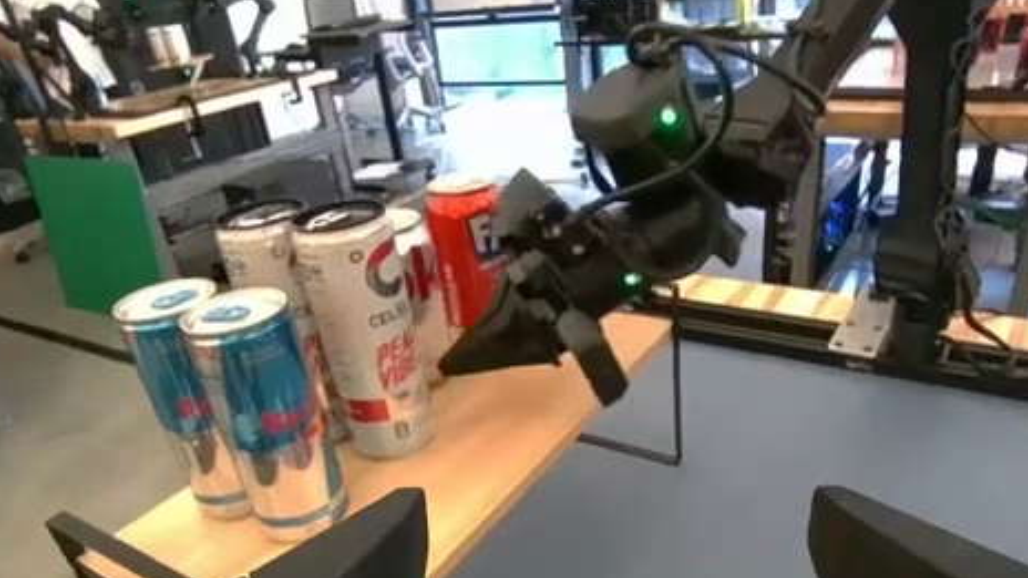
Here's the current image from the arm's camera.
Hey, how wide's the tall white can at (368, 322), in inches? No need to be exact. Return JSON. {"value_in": 2}
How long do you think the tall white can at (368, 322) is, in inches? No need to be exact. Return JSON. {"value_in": 6}
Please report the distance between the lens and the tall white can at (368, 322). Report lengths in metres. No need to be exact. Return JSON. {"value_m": 0.40}
